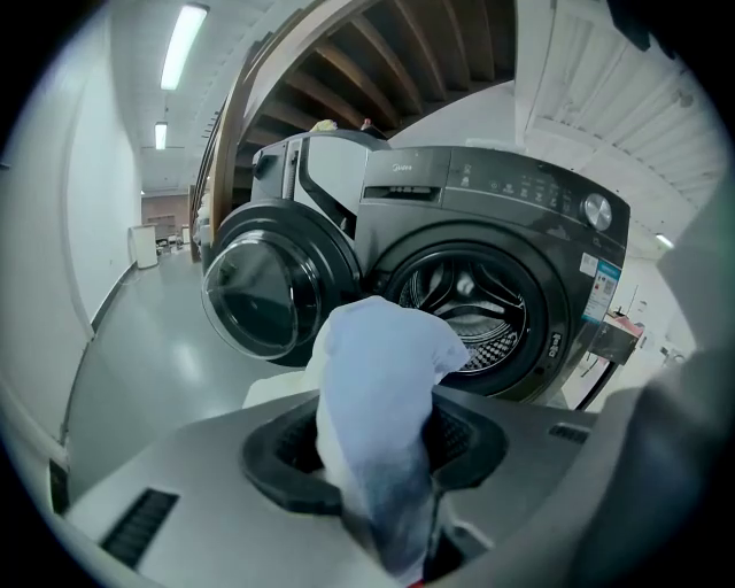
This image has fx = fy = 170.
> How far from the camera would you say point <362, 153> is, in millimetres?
536 millimetres
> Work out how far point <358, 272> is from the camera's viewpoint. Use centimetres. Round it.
40 centimetres
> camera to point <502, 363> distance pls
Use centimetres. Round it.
34 centimetres
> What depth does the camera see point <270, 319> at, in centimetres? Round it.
35 centimetres
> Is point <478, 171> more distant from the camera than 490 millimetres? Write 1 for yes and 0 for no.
0
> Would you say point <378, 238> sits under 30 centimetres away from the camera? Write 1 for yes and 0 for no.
0
